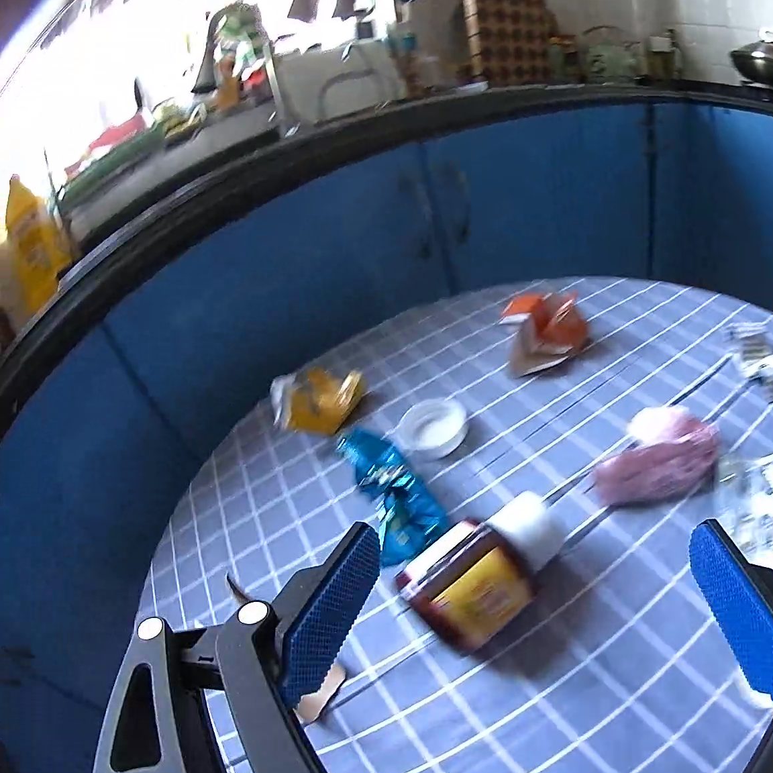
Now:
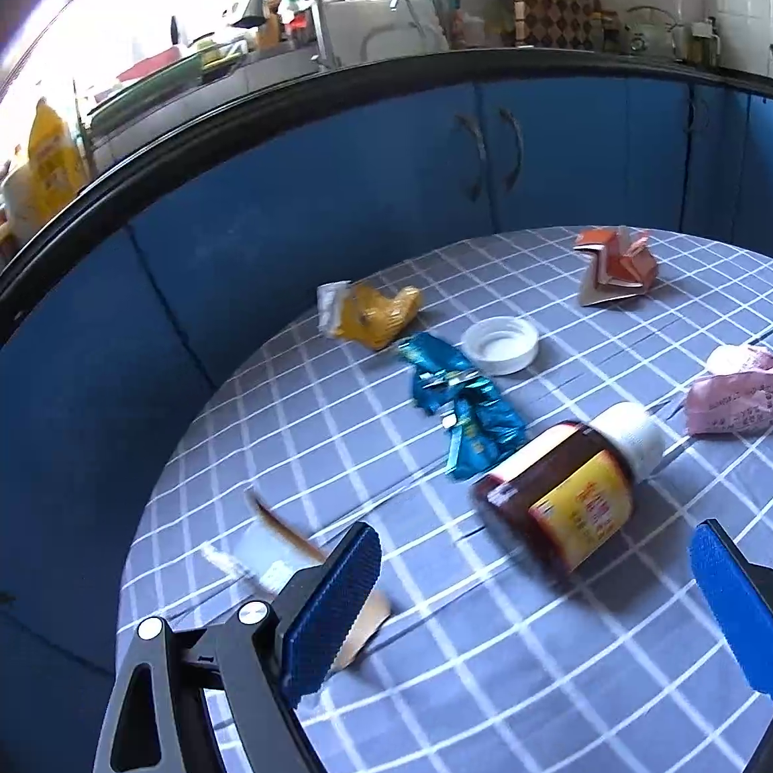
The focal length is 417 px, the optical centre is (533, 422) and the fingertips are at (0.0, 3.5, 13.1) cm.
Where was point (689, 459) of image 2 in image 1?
[602, 532]
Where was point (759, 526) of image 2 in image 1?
[671, 592]
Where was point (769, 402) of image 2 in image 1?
[686, 468]
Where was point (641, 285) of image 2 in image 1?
[571, 348]
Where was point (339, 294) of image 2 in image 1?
[288, 390]
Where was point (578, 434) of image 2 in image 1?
[472, 535]
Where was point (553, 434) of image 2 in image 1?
[456, 532]
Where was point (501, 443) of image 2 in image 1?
[425, 533]
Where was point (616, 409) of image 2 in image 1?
[515, 502]
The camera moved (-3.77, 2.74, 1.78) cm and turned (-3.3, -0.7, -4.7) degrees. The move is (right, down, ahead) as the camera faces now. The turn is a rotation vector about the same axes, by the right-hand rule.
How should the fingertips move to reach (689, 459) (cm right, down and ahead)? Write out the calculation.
In image 1: (602, 532)
Lens distortion: small
Corrected for the turn = (602, 532) rotated by (3.3, 0.7, 4.7) degrees = (598, 512)
Disparity in x = 598 - 689 = -91 px
Pixels from centre = 598 - 533 = 65 px
Depth = (focal length * move right - pixels from centre * move ahead) / disparity = (417 * (-3.77) - 65 * 1.78) / (-91) = (-1572.09 - 115.7) / (-91) = -1687.79 / (-91) = 18.5 cm
Right of the camera: about 7.4 cm
Down from the camera: about 1.8 cm
Offset = (right, down, depth) - fingertips = (7.4, 1.8, 18.5) - (0.0, 3.5, 13.1) = (7.4, -1.7, 5.4) cm
Between the fingers? no
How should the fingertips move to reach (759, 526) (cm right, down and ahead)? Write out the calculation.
In image 1: (671, 592)
Lens distortion: too large to triangulate
Depth by eye: about 15.4 cm
Right of the camera: about 9.6 cm
Down from the camera: about 4.4 cm
Offset = (right, down, depth) - fingertips = (9.6, 4.4, 15.4) - (0.0, 3.5, 13.1) = (9.6, 0.9, 2.3) cm
Between the fingers? no
